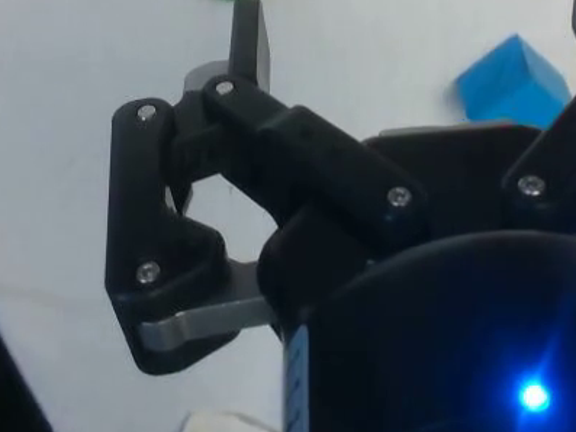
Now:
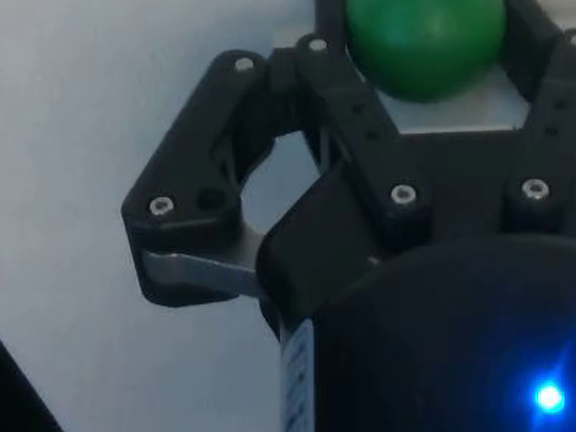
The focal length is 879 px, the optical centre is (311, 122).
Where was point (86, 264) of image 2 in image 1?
out of view
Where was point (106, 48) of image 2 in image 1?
out of view
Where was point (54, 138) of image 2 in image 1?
out of view
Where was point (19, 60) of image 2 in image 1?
out of view
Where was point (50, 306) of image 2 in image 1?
out of view
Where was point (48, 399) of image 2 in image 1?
out of view
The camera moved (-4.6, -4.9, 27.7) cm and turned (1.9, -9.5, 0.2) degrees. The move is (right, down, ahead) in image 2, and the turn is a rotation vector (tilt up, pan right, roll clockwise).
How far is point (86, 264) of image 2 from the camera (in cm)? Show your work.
Same point in image 1: out of view, so can't triangulate
Depth by eye ≈ 34.7 cm
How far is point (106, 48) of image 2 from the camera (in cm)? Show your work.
Same point in image 1: out of view, so can't triangulate
Depth by eye ≈ 28.1 cm
